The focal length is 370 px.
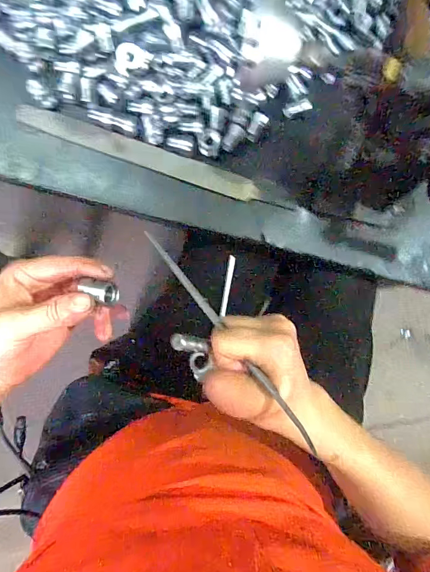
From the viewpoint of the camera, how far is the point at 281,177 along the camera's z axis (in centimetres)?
39.3

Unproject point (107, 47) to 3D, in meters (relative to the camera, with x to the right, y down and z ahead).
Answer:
(-0.107, -0.237, 0.364)

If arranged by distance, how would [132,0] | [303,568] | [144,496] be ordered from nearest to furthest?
1. [303,568]
2. [144,496]
3. [132,0]

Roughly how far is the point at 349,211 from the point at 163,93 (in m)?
0.229

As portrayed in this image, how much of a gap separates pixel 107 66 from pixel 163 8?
7.7 centimetres

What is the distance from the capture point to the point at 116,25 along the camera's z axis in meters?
0.355

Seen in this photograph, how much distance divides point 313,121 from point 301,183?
6.5 cm

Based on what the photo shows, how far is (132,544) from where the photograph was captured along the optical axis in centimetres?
24.6

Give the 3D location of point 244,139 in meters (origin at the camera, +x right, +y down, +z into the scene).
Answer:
(0.030, -0.150, 0.376)

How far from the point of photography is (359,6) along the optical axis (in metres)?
0.377

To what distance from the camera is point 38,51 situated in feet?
1.203

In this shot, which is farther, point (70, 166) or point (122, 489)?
point (70, 166)

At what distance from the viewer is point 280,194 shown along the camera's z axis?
1.295ft

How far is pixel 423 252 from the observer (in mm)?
393

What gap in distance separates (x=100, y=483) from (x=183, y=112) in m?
0.362

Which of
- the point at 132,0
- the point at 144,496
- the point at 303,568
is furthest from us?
the point at 132,0

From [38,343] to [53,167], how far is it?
0.662ft

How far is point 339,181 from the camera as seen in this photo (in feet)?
1.295

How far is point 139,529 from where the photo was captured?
0.262 metres

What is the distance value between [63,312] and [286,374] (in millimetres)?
155

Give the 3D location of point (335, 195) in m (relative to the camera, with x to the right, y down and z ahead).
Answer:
(0.131, -0.098, 0.396)

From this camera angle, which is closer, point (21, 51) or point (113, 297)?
point (113, 297)

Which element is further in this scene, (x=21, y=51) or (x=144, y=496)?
(x=21, y=51)
